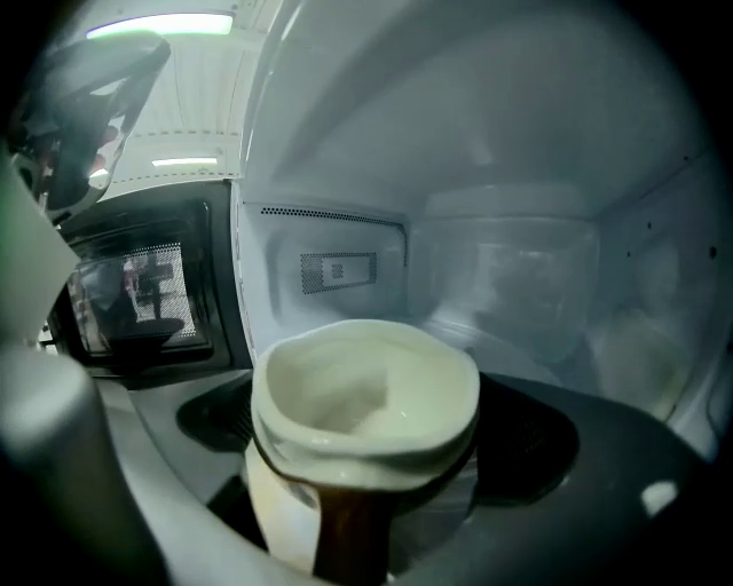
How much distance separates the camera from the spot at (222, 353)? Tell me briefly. Its depth is about 17.2 cm.
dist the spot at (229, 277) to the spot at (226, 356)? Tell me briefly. Estimated: 10.1 cm.
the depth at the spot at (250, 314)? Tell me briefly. Its depth is about 18.6 cm.
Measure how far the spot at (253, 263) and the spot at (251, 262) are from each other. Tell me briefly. About 0.3 cm, straight-line.
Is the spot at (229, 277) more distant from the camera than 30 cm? Nope
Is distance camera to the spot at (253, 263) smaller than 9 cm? Nope
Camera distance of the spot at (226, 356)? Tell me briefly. That's 17.4 cm.
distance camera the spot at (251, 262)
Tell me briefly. Maybe 17.7 cm.
